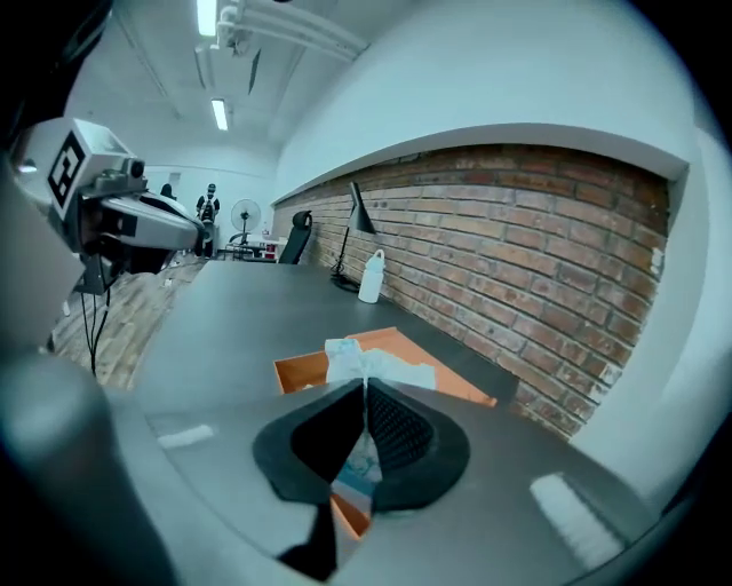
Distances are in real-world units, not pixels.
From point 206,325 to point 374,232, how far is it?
717 millimetres

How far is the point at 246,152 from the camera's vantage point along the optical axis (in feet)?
10.348

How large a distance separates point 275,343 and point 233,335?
0.103 metres

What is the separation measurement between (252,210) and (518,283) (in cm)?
500.1

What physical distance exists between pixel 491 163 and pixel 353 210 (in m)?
0.605

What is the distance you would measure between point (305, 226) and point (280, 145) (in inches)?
168.16

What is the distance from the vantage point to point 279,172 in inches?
123.50

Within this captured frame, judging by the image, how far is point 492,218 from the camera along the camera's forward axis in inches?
18.24

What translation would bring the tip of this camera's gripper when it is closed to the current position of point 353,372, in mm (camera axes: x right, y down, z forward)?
(0, 4, 12)

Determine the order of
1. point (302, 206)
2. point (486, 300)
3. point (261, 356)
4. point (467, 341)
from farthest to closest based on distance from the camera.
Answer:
point (302, 206), point (467, 341), point (486, 300), point (261, 356)

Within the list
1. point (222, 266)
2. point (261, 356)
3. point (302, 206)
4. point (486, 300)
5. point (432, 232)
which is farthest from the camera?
point (302, 206)

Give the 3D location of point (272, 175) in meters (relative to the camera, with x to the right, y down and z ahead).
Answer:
(-2.400, -3.101, 3.731)

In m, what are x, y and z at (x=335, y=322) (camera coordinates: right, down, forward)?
(-0.088, 0.088, 0.526)

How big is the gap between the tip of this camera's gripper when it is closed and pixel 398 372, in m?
0.032

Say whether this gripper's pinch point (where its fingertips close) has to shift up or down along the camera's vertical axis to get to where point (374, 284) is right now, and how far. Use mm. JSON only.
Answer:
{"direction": "up", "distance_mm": 92}

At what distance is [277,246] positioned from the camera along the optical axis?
7.850ft

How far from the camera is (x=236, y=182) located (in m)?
3.304

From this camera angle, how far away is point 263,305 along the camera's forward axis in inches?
20.38

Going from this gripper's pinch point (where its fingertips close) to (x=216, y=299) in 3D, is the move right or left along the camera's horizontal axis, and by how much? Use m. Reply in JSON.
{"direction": "left", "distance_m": 0.472}

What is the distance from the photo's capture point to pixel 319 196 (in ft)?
5.188

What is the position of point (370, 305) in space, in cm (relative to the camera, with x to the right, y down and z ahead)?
(2.4, 4.7, 72.4)

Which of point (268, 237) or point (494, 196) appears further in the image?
point (268, 237)

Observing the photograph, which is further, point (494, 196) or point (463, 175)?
point (463, 175)

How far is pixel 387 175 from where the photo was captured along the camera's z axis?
0.839m

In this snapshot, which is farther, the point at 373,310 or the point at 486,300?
the point at 373,310

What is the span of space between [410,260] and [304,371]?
0.627m

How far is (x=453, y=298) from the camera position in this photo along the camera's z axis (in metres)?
0.588
